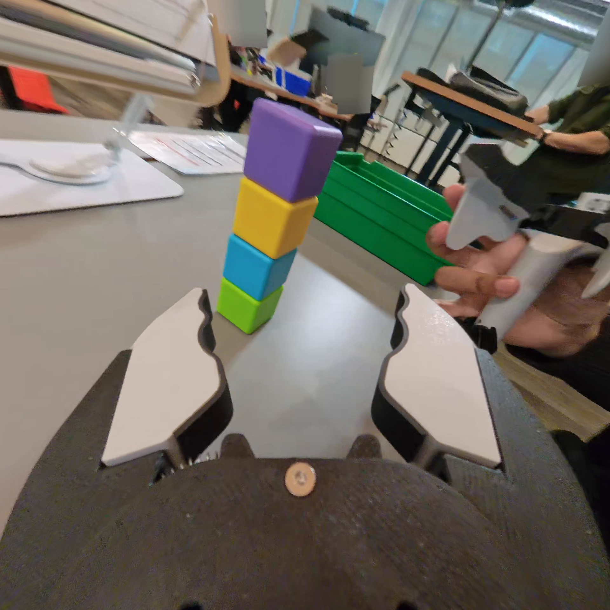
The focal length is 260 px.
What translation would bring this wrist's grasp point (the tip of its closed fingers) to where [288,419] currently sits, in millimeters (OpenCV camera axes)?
(-11, 95, 47)

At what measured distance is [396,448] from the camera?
0.071 metres

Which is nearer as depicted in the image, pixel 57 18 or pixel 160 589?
pixel 160 589

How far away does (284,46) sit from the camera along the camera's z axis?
204.7 cm

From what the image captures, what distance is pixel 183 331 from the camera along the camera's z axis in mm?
93

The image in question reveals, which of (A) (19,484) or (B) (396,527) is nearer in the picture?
(B) (396,527)

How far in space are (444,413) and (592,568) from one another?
3.1cm

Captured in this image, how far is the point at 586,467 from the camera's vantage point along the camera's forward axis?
276 millimetres

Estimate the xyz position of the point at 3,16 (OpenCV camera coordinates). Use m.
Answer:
(-0.206, -0.197, 0.175)

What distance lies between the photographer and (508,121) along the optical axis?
1.229 metres

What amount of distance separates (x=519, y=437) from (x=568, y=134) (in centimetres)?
208.3

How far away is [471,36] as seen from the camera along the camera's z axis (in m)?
4.679

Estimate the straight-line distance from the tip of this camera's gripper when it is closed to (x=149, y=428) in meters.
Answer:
0.098

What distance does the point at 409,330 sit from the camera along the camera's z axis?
3.68 inches

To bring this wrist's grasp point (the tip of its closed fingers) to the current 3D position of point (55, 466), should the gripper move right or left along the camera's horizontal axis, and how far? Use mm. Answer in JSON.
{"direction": "left", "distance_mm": 53}

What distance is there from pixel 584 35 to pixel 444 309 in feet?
21.950

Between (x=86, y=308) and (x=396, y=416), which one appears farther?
(x=86, y=308)

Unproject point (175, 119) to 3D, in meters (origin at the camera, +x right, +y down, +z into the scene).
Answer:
(-1.113, -1.596, 2.200)

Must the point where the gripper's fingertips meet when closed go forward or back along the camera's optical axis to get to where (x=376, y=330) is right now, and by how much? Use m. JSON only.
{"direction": "forward", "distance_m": 0.160}

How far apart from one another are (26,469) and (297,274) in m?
0.271

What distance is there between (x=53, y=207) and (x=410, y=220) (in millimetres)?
437

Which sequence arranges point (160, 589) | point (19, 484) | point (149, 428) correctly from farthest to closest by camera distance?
point (19, 484) > point (149, 428) > point (160, 589)

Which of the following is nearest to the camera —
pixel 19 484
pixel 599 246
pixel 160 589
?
pixel 160 589

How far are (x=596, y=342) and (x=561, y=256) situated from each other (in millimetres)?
141

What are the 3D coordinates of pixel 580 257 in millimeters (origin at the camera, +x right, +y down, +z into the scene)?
(197, -34, 183)

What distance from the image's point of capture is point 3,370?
15.4 centimetres

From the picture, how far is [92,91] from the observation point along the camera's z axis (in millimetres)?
2766
